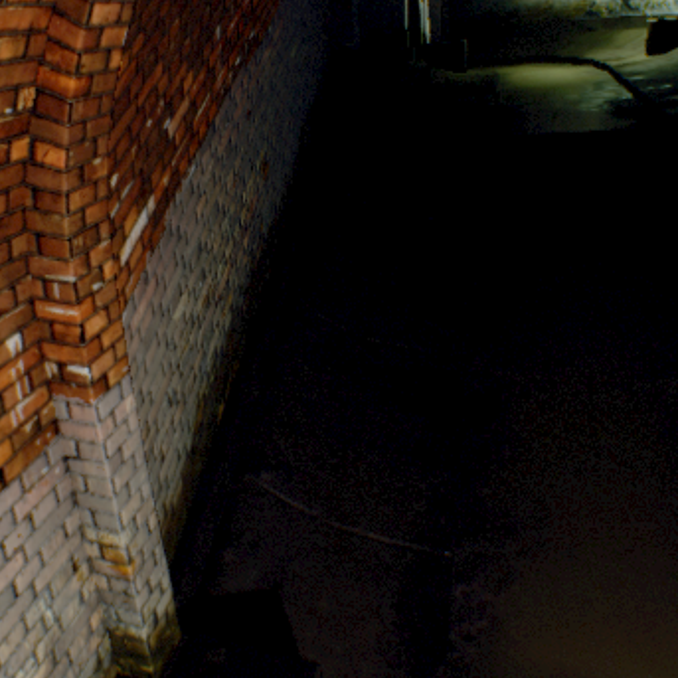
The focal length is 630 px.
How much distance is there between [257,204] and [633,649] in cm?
343

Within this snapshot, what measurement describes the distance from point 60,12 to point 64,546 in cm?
218

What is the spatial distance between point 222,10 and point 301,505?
3180mm

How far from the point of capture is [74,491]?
2.80 metres

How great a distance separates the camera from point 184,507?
3867mm

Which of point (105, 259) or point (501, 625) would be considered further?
point (501, 625)

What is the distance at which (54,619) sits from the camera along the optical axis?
2789 millimetres

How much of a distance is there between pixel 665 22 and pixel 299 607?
33.0 ft

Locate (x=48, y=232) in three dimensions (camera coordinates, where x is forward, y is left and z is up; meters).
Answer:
(2.19, 1.07, 0.40)

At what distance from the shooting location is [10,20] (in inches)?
64.3

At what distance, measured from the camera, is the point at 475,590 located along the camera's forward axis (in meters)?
4.06

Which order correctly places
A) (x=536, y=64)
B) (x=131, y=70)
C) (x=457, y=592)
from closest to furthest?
(x=131, y=70) < (x=457, y=592) < (x=536, y=64)

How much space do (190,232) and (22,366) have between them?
149 centimetres

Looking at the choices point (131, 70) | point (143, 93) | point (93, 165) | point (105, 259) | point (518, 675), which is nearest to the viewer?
point (93, 165)

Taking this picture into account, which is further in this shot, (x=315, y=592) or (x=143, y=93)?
(x=315, y=592)

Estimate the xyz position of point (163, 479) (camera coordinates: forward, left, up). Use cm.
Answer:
(358, 99, -75)

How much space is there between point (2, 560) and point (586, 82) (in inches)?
382

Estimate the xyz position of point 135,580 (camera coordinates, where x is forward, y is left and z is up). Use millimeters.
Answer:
(2989, 939, -1060)

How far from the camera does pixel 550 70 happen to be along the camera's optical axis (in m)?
11.3

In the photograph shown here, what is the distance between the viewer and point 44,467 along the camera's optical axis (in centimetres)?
260

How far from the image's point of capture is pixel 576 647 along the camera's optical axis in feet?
12.6

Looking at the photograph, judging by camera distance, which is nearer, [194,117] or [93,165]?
[93,165]

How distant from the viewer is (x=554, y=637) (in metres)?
3.87
